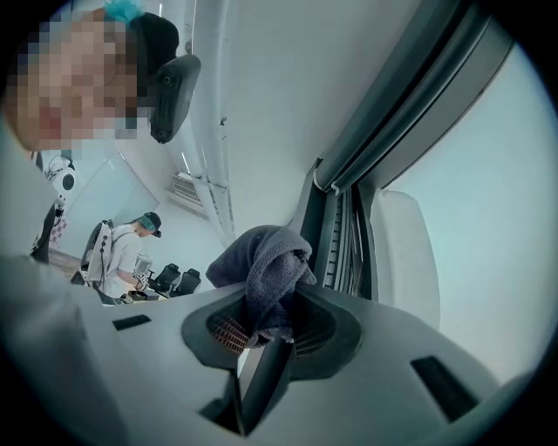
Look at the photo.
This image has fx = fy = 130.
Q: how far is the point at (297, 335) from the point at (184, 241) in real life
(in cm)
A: 379.5 centimetres
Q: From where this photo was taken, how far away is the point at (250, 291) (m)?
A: 0.083 metres
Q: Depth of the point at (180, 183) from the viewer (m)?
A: 2.982 metres
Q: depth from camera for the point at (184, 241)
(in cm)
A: 295.3 centimetres
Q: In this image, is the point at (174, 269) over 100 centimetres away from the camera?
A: yep
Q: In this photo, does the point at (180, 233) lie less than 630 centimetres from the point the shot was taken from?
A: yep
